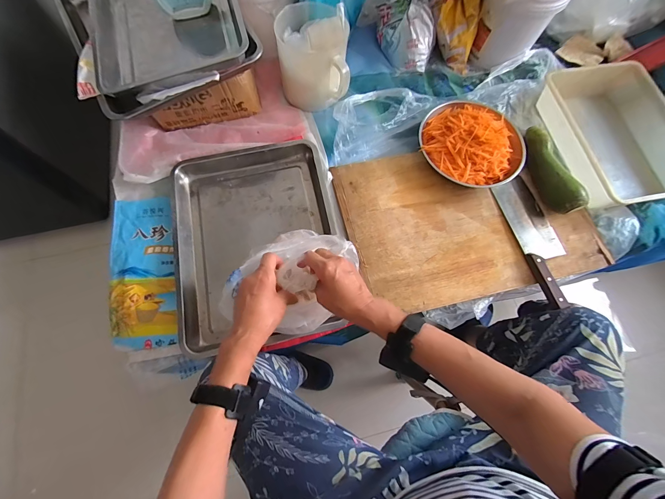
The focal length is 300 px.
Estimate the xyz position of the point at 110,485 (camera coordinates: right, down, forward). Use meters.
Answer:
(-0.814, 0.865, 1.096)

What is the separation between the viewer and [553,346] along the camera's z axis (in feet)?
1.740

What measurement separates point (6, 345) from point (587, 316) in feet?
5.274

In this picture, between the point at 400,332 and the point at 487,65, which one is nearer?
the point at 400,332

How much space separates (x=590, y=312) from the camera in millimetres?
544

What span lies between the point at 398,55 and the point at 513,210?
522mm

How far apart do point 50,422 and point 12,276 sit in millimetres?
517

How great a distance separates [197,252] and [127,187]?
0.242 metres

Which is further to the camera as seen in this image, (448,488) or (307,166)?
(307,166)

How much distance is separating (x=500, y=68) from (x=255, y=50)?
66.1 cm

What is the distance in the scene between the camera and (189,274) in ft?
2.045

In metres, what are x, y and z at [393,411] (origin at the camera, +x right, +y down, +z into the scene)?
(0.179, 0.475, 0.876)

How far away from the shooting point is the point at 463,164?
2.217 ft

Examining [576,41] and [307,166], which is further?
[576,41]

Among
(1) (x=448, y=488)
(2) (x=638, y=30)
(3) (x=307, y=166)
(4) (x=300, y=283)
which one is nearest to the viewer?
(1) (x=448, y=488)

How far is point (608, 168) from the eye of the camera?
74.9 centimetres

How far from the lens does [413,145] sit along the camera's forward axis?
75.2cm

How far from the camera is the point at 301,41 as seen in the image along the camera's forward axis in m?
0.692

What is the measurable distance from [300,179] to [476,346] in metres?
0.638

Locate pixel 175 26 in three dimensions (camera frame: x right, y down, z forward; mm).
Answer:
(-348, -493, 662)

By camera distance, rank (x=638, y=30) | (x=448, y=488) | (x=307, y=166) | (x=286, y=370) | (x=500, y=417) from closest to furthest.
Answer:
1. (x=500, y=417)
2. (x=448, y=488)
3. (x=286, y=370)
4. (x=307, y=166)
5. (x=638, y=30)

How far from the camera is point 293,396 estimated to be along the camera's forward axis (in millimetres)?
505

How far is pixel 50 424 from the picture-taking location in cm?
102.5
